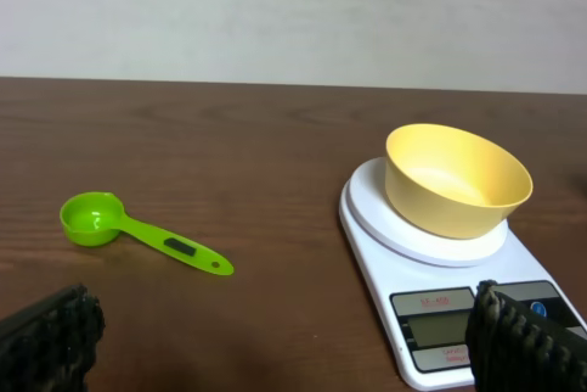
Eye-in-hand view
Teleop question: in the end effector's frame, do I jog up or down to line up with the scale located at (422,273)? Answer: down
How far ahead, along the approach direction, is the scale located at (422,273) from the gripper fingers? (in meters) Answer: 0.164 m
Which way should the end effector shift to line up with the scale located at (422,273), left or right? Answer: right
